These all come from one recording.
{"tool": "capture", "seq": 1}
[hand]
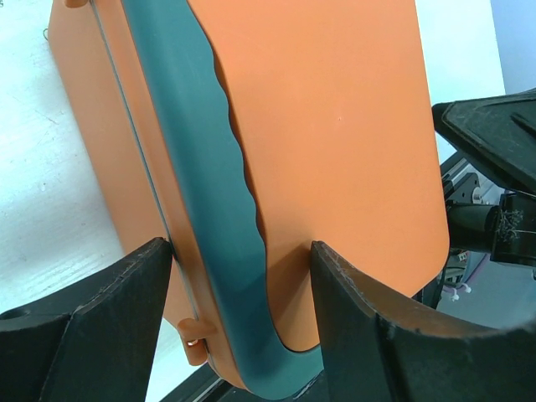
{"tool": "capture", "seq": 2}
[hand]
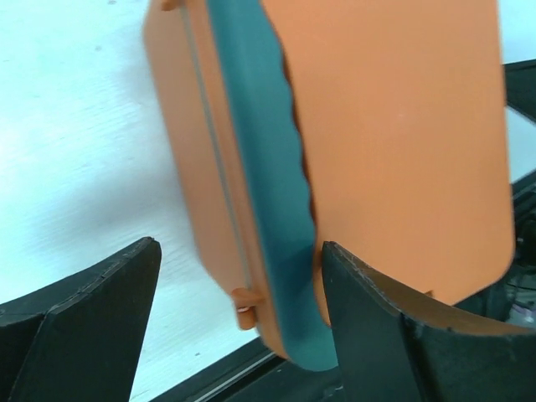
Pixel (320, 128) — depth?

It's roughly 14.5 centimetres from the lens.

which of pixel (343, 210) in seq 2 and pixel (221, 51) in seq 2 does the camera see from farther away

Pixel (343, 210) in seq 2 is further away.

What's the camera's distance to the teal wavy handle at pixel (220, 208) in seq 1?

Roughly 12.3 centimetres.

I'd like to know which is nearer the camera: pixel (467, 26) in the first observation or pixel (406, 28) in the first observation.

It's pixel (406, 28) in the first observation.

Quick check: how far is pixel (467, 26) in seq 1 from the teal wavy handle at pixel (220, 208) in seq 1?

They're about 55.7 centimetres apart.

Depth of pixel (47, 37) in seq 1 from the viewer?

Close to 20.9 centimetres.

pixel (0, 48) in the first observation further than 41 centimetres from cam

No.

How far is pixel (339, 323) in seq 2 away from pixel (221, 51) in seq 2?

The distance is about 10.2 centimetres.

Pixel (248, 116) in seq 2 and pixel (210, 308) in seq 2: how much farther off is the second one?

Something like 16.5 centimetres.

